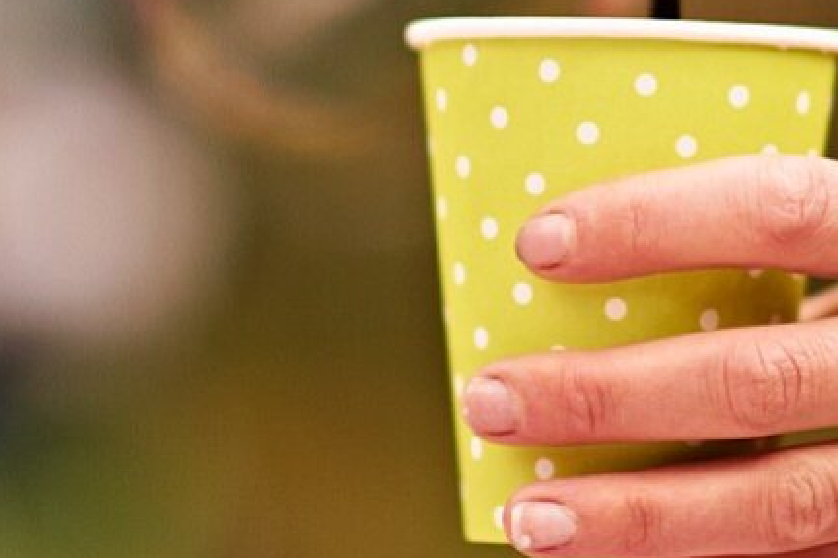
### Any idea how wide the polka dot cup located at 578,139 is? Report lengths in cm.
7.1

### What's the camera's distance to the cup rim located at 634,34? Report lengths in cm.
49.5

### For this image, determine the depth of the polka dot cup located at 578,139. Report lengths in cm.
50.3

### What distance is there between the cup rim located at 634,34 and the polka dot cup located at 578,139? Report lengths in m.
0.021

